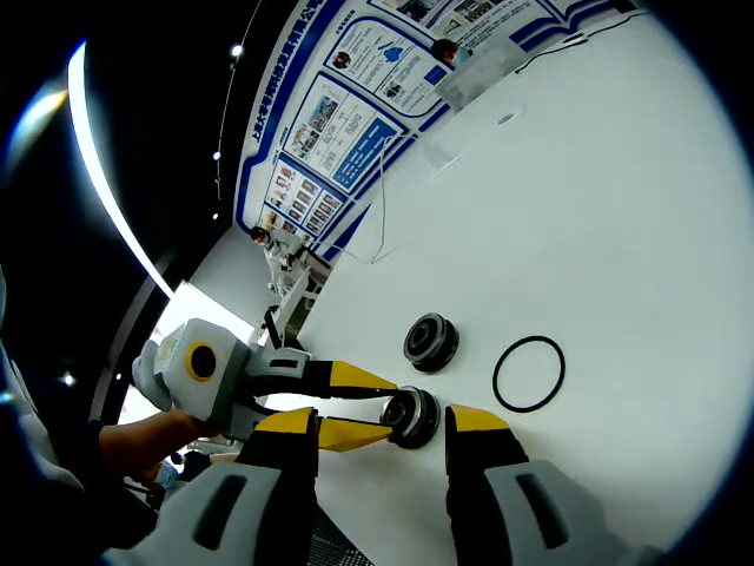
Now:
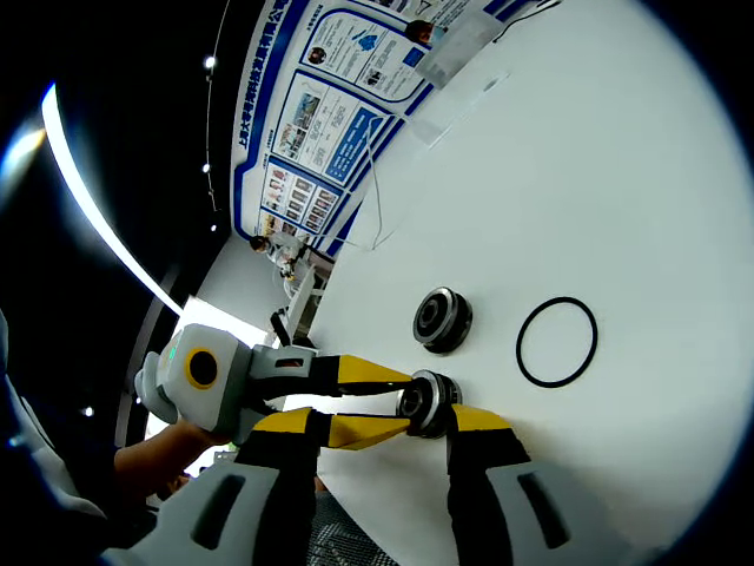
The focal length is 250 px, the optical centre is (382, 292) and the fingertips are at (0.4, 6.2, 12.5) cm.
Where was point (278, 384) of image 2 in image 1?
[271, 383]
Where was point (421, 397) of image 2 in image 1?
[404, 410]
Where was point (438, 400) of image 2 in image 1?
[419, 413]
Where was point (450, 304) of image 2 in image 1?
[440, 329]
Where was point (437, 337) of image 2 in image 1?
[425, 358]
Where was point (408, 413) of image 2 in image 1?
[391, 422]
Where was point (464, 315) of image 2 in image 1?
[451, 340]
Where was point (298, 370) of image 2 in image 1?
[292, 371]
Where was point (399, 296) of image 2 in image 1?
[393, 313]
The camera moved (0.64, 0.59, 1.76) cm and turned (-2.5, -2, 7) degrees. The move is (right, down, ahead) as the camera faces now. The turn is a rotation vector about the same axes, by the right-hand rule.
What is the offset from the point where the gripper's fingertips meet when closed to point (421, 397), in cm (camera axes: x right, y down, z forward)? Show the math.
Match in image 1: (404, 410)
Lens distortion: small
Without the rotation = (404, 410) rotated by (2.5, 2, -7) degrees = (426, 393)
Shift in x = 426 - 421 = 5 px, too small to triangulate
Estimated depth ≈ 13.0 cm
Right of the camera ≈ 2.2 cm
Down from the camera ≈ 5.9 cm
From the fingertips = (right, down, depth) - fingertips = (2.2, 5.9, 13.0) - (0.4, 6.2, 12.5) = (1.8, -0.3, 0.5) cm
Would the fingertips close on that exact spot? yes
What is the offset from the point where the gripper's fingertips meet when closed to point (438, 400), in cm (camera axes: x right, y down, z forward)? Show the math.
Match in image 1: (419, 413)
Lens distortion: small
Without the rotation = (419, 413) rotated by (2.5, 2, -7) degrees = (441, 395)
Shift in y = 395 - 400 = -5 px, too small to triangulate
Estimated depth ≈ 12.3 cm
Right of the camera ≈ 3.0 cm
Down from the camera ≈ 5.8 cm
From the fingertips = (right, down, depth) - fingertips = (3.0, 5.8, 12.3) - (0.4, 6.2, 12.5) = (2.6, -0.4, -0.2) cm
Would the fingertips close on that exact spot? maybe
